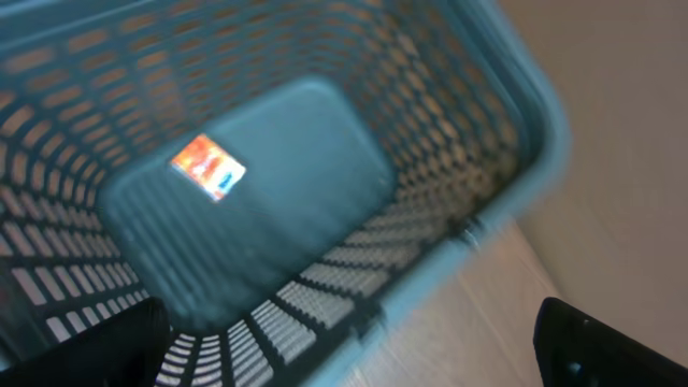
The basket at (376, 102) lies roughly 43.4 cm from the fingertips.
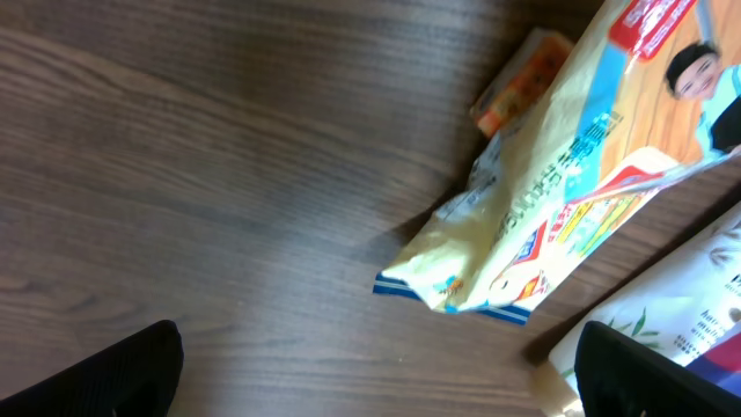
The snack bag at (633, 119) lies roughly 11.5 cm from the fingertips.
